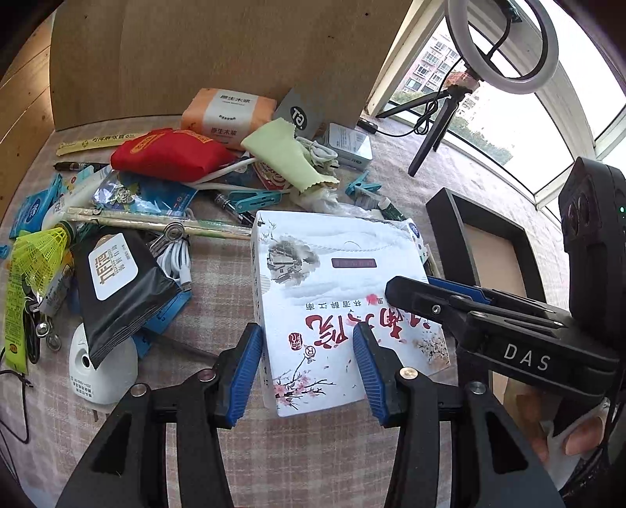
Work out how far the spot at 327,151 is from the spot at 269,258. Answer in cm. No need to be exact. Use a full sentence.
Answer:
A string stretched from the spot at 327,151 to the spot at 269,258 would measure 16 centimeters.
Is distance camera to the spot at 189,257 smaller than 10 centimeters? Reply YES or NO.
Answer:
NO
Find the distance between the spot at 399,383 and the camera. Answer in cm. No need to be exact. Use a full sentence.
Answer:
The distance from the camera to the spot at 399,383 is 7 centimeters.
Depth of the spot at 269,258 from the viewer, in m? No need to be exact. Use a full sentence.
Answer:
The depth of the spot at 269,258 is 0.12 meters.
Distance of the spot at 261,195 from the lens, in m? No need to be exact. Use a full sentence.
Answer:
The camera sees the spot at 261,195 at a depth of 0.22 meters.
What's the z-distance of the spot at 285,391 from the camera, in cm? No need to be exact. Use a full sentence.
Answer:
From where the picture was taken, the spot at 285,391 is about 10 centimeters away.
